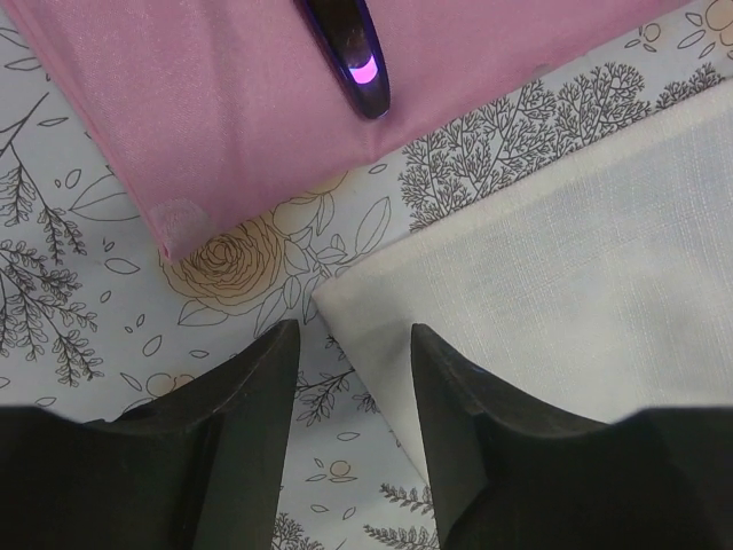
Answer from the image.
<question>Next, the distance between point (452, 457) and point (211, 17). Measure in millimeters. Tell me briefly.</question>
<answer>121 mm or so.</answer>
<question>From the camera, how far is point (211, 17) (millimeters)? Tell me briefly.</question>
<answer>I'd say 117 mm.</answer>
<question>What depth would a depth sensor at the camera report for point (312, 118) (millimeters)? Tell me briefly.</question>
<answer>The depth is 130 mm.</answer>
